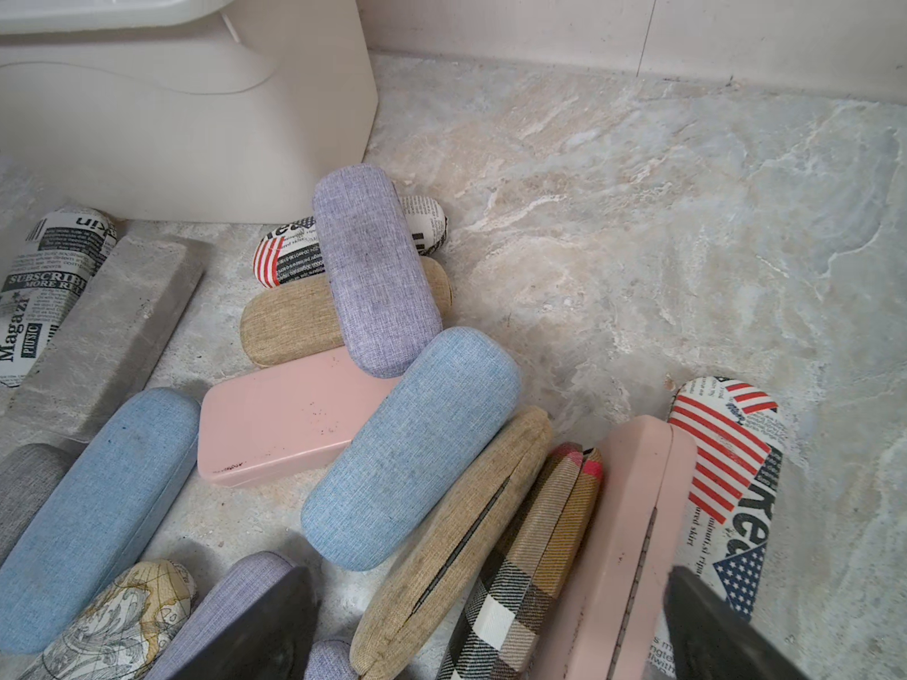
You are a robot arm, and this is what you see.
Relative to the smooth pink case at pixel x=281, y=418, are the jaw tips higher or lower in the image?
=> Lower
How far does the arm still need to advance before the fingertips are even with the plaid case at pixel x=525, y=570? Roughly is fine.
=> 6 cm
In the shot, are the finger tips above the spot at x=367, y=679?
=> Yes
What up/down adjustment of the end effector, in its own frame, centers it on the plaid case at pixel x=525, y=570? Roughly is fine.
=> Down 8 cm
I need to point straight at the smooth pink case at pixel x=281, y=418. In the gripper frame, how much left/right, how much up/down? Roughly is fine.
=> Left 14 cm, down 6 cm
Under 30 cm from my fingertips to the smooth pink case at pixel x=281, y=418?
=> Yes
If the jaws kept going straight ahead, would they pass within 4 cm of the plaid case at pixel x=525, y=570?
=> No
